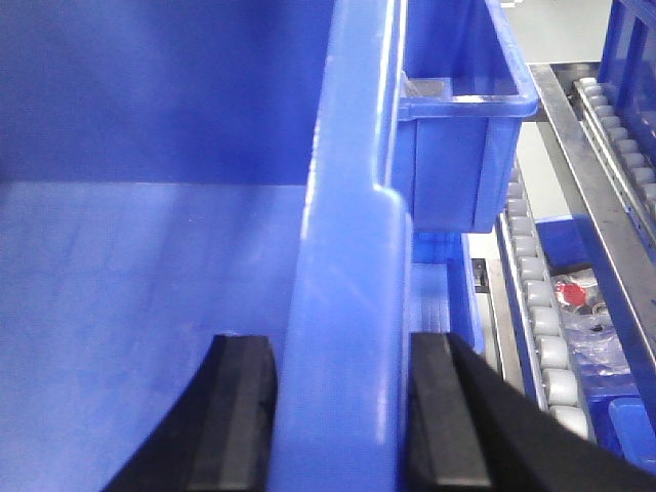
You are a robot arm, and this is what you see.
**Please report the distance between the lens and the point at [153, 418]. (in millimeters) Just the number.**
256

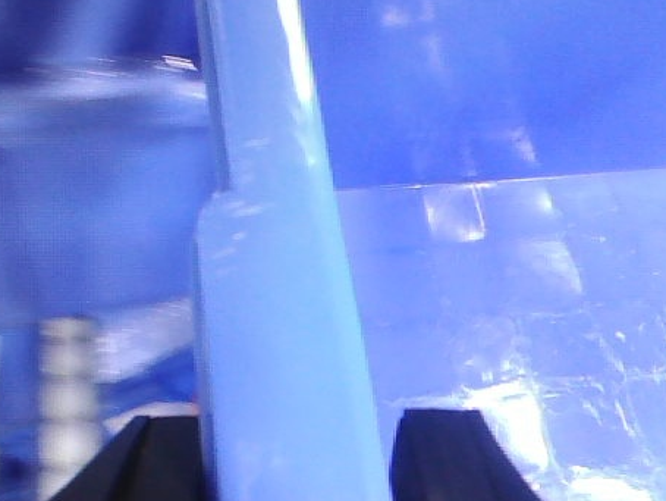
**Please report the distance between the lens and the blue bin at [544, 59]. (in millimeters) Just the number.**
277

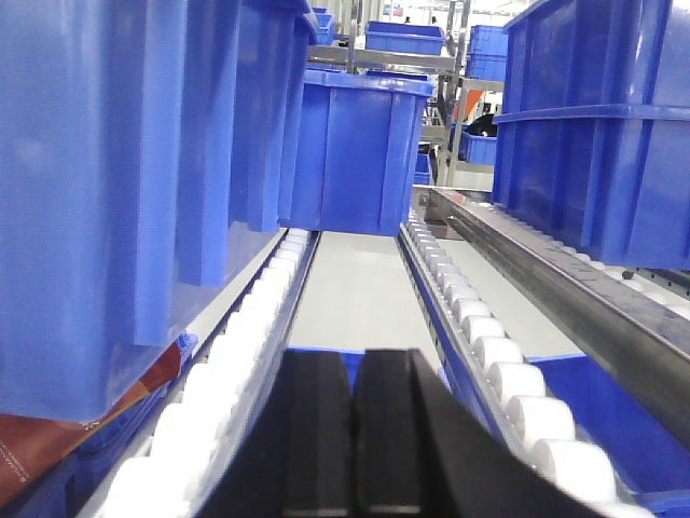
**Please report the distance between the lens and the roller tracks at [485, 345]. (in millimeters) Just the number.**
354

